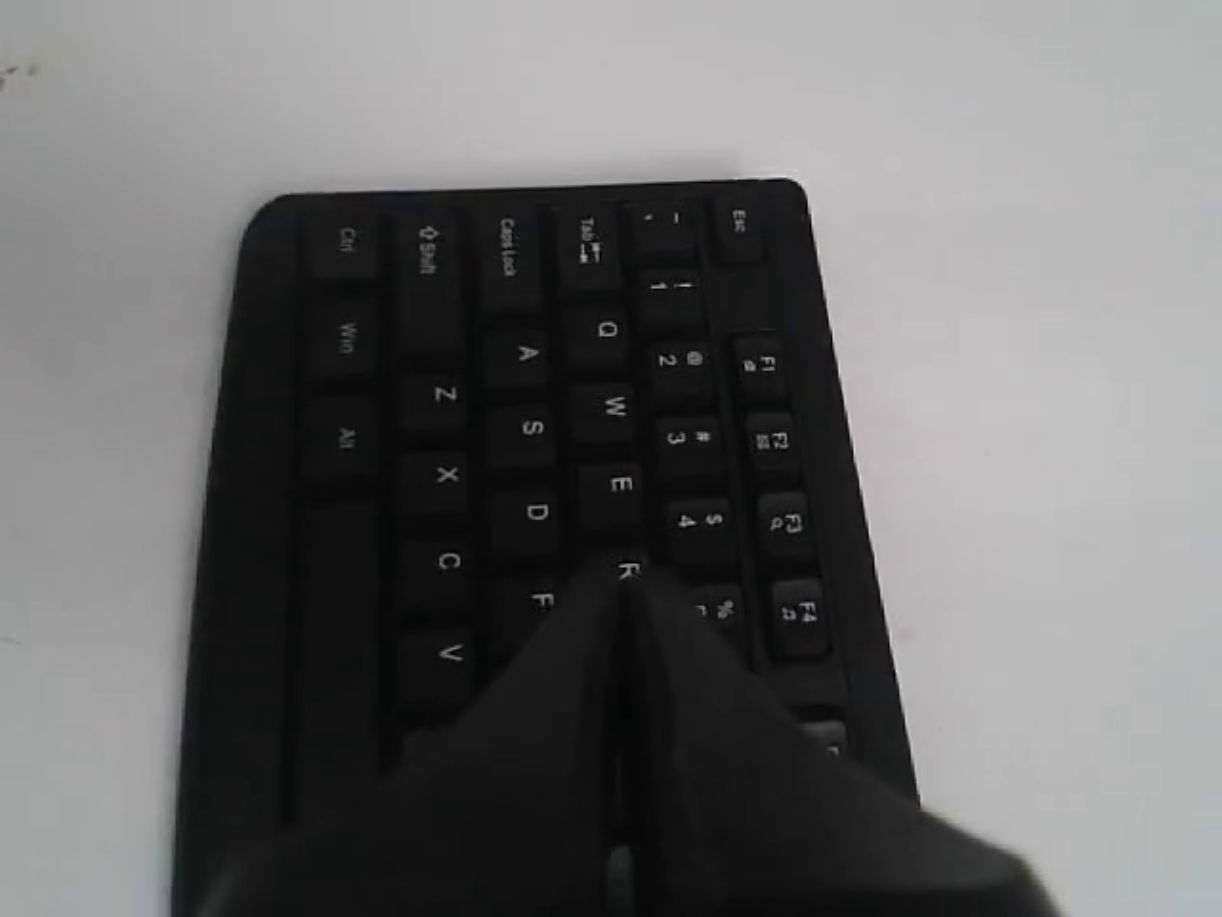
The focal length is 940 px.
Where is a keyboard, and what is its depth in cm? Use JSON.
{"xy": [489, 390], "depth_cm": 20.6}
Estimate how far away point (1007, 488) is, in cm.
22.9
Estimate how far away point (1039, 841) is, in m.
0.201
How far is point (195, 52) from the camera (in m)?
0.248
